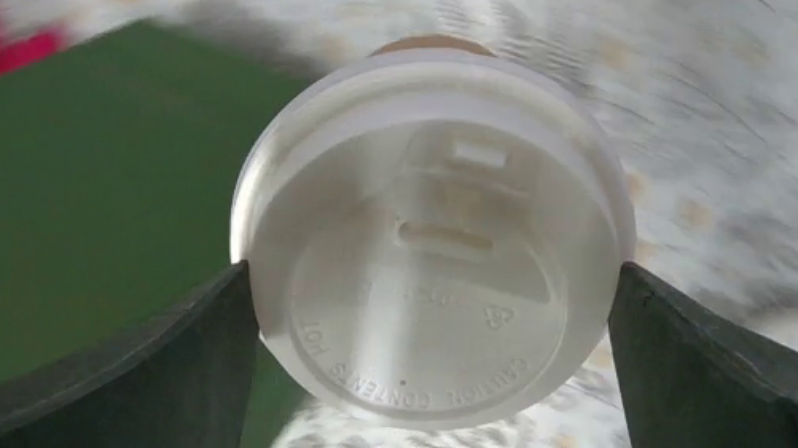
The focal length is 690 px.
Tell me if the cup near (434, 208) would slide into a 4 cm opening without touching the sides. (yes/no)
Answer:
no
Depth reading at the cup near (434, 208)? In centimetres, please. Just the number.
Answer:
13.3
